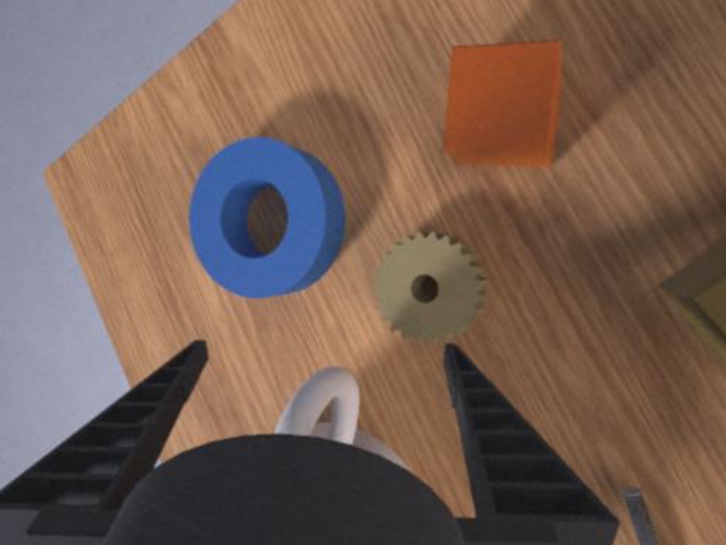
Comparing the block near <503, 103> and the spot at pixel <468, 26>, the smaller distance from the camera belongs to the block near <503, 103>.
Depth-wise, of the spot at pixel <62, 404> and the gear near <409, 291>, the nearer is the gear near <409, 291>.
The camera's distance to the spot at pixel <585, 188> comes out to 172mm.
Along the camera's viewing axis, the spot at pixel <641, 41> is 164mm out.
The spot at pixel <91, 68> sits 1233mm from the camera.
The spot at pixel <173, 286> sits 240mm from the camera.
